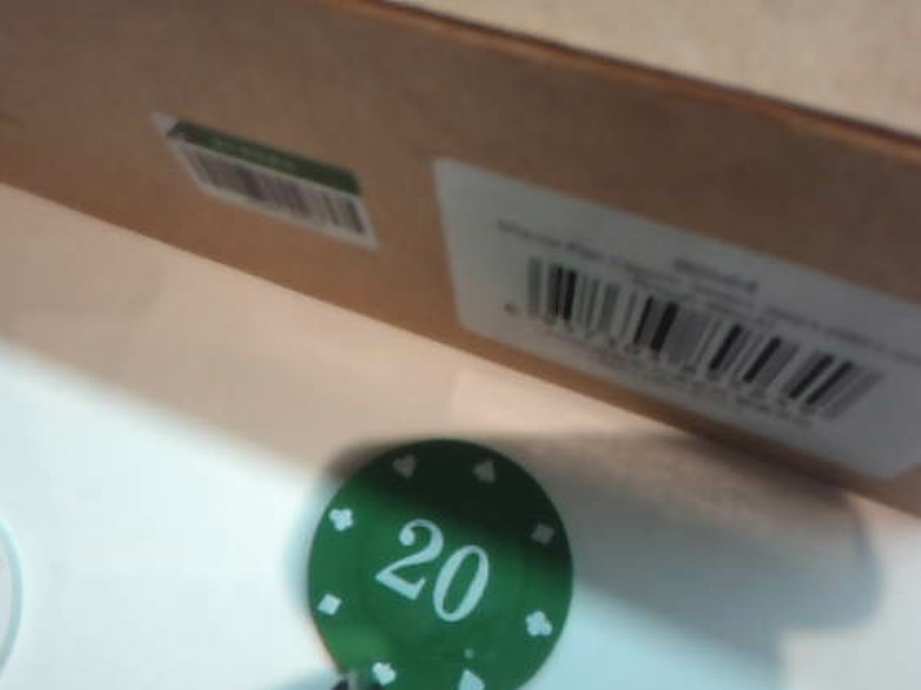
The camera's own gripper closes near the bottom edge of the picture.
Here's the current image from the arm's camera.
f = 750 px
I need to point straight at the green chip. How much left/right, how much up/down?
Answer:
right by 11 millimetres and up by 2 millimetres
how far to the box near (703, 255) from the fingertips
Answer:
66 millimetres
how far ahead along the gripper direction is the green chip
Answer:
18 millimetres
